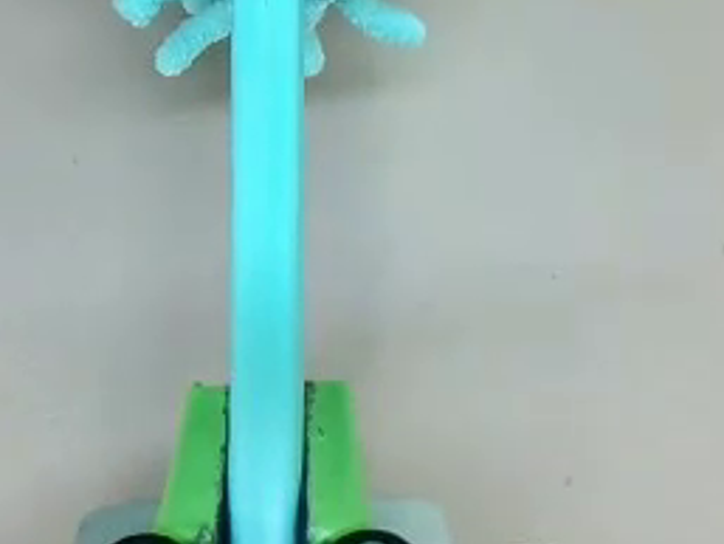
Find the distance between the teal fluffy duster seen at (260, 207) and the camera.
1) 0.065 m
2) 0.033 m
3) 0.129 m
Answer:
3
Give the 3D distance separating point (364, 520) and the teal fluffy duster seen at (260, 207).
1) 0.015 m
2) 0.025 m
3) 0.041 m
Answer:
3
How far apart are point (421, 494) and point (246, 376) in real space, point to point?
1) 0.126 m
2) 0.042 m
3) 0.087 m
4) 0.060 m
Answer:
1
Is the distance from the camera to point (421, 494) greater than the distance to point (353, 514)?
1) No
2) Yes
Answer:
2
